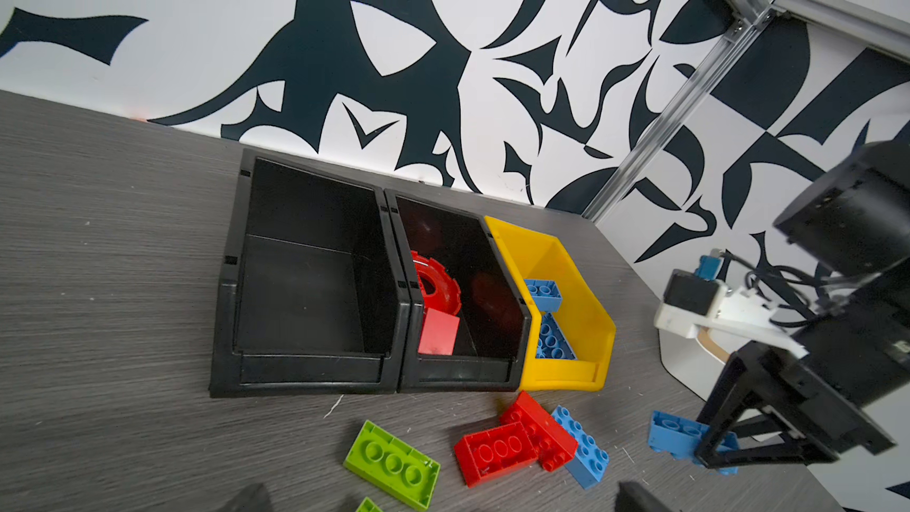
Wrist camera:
Which is the closer of the yellow bin at (x=537, y=258) and the studs-up blue lego at (x=674, y=434) to the gripper's fingertips?
studs-up blue lego
Looking at the picture, are the fingertips to the right or to the left of the studs-up blue brick at (x=590, y=463)?
left
Is 12 inches of forward travel too little to carry the fingertips to the point where they line up with the studs-up blue brick at (x=590, y=463)? (yes/no)
No.
Starting at the studs-up blue brick at (x=590, y=463) in the picture, would you move down or up to reach the yellow bin at (x=537, y=258)?
up
